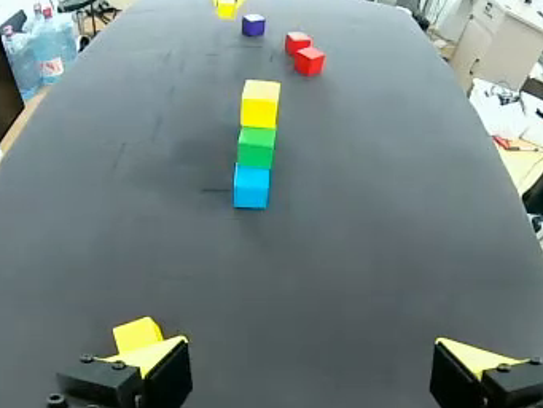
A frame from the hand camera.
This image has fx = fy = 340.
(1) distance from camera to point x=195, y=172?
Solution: About 338 millimeters.
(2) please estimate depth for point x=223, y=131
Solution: That's 378 millimeters.
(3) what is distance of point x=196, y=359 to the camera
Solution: It's about 229 millimeters away.
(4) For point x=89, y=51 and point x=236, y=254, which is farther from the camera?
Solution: Looks like point x=89, y=51.
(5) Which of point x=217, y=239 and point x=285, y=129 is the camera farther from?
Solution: Point x=285, y=129 is deeper.
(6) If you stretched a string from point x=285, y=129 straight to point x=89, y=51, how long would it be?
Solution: Approximately 411 millimeters.
